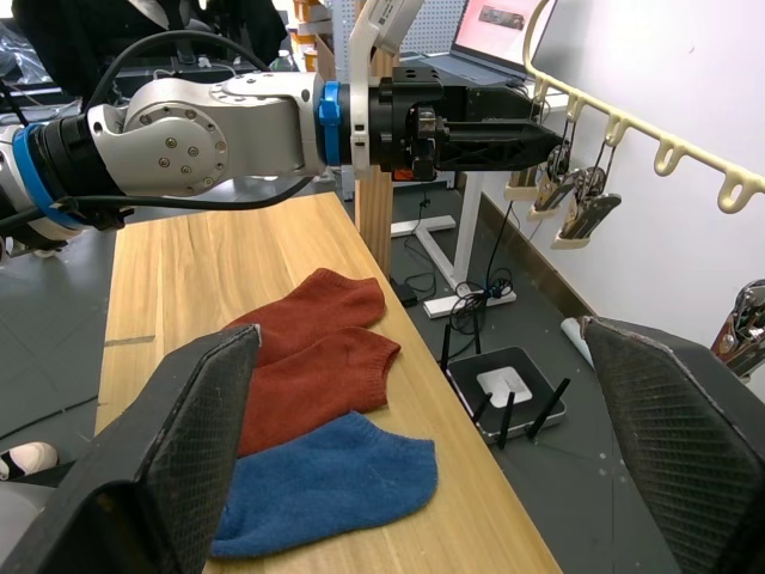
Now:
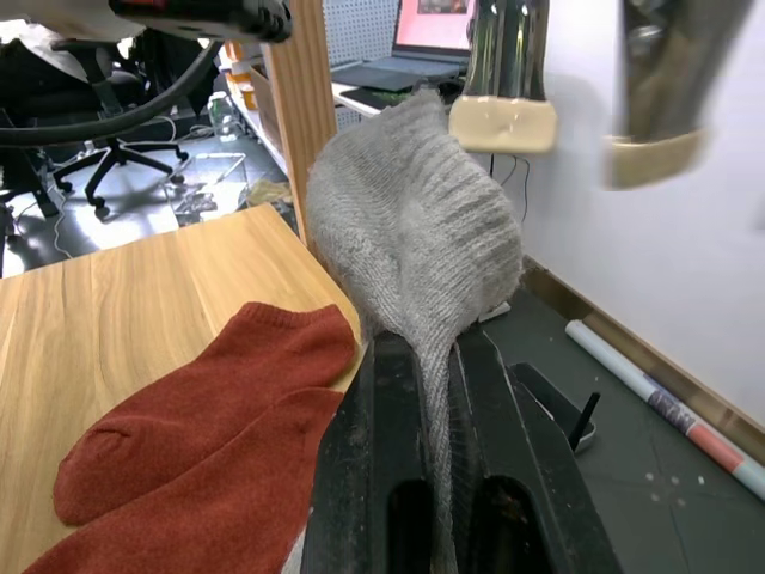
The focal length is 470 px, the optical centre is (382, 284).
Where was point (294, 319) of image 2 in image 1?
[348, 283]
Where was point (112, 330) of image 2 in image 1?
[227, 271]
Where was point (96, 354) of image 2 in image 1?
[218, 285]
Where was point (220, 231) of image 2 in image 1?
[297, 210]
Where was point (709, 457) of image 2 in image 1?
hidden
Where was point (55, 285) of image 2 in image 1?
[184, 232]
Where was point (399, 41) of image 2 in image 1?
[458, 41]
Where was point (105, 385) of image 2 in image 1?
[227, 305]
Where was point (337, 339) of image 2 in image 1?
[374, 300]
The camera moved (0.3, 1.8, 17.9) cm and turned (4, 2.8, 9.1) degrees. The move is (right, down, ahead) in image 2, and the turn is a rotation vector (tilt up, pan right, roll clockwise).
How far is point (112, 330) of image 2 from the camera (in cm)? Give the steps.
Match in image 1: (227, 271)
Lens distortion: small
Corrected for the turn = (227, 271) rotated by (-4, -2.8, -9.1) degrees = (203, 331)
Parallax in x = 203 - 112 = 91 px
Pixels from centre = 203 - 382 = -179 px
Depth = (focal length · move right - pixels from centre · move ahead) / parallax = (470 · 0.3 - (-179) · 17.9) / 91 = (141 - (-3204.1)) / 91 = 3345.1 / 91 = 36.8 cm
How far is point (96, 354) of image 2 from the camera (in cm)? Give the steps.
Match in image 1: (218, 285)
Lens distortion: small
Corrected for the turn = (218, 285) rotated by (-4, -2.8, -9.1) degrees = (196, 346)
Parallax in x = 196 - 96 = 100 px
Pixels from centre = 196 - 382 = -186 px
Depth = (focal length · move right - pixels from centre · move ahead) / parallax = (470 · 0.3 - (-186) · 17.9) / 100 = (141 - (-3329.4)) / 100 = 3470.4 / 100 = 34.7 cm
